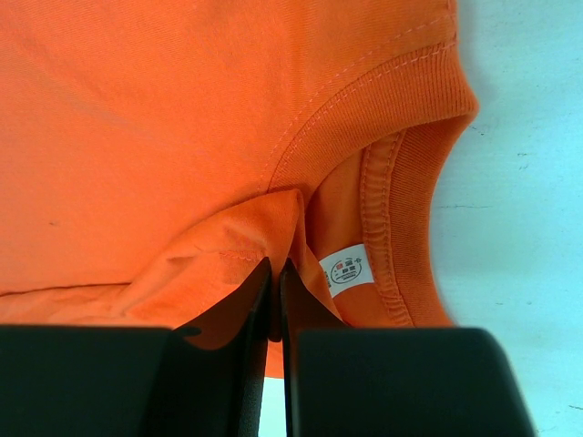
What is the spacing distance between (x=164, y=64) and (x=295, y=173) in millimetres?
63

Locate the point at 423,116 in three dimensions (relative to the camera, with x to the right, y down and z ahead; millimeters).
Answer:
(42, -34, 113)

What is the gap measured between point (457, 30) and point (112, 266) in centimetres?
22.1

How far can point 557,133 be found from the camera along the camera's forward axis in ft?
0.365

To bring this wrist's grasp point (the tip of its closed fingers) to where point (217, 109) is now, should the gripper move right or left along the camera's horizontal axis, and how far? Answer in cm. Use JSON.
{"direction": "left", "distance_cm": 2.2}

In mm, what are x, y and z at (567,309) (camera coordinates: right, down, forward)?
(122, 38, 156)

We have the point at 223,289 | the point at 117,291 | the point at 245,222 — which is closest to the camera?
the point at 245,222

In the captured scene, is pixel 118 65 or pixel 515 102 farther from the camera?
pixel 118 65

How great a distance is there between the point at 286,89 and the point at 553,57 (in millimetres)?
79

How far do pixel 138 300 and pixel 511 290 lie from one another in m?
0.209

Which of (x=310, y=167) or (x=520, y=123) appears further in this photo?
(x=310, y=167)

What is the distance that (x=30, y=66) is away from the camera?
0.146m

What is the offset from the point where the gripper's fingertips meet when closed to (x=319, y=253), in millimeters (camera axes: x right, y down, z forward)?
(18, -4, 6)

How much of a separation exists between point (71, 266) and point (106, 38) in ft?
0.551

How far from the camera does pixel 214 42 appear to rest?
12.1cm

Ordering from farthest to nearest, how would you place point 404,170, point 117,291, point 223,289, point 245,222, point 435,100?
point 117,291 → point 223,289 → point 245,222 → point 404,170 → point 435,100

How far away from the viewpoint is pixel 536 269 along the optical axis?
0.147 metres

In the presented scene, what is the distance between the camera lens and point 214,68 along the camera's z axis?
12.7cm

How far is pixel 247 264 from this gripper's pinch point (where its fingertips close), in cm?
2.7

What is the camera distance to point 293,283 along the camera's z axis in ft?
0.365

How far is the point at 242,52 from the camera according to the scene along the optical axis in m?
0.121

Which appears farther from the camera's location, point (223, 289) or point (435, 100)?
point (223, 289)

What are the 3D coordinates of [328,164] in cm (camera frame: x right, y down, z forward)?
(1.4, -2.2, 13.3)

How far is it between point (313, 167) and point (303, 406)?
11.3cm

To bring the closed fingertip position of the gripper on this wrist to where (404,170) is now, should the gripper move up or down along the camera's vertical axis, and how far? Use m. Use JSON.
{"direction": "up", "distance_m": 0.036}

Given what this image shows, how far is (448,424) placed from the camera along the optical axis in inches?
1.10

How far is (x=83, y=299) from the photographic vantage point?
0.252 m
